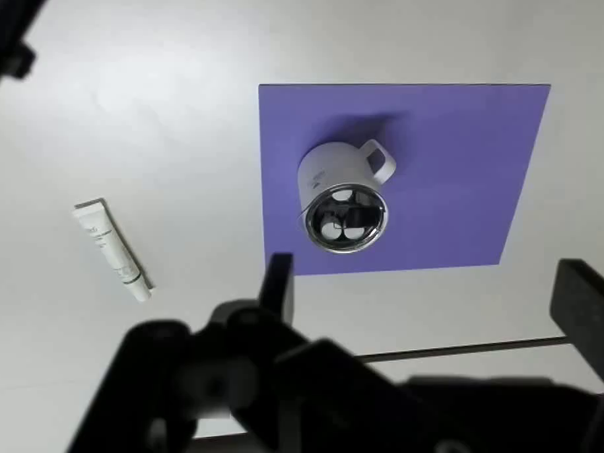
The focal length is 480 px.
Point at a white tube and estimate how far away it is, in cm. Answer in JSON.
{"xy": [90, 214], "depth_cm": 54.4}
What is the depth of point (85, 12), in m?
0.44
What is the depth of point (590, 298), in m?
0.14
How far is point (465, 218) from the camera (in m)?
0.64
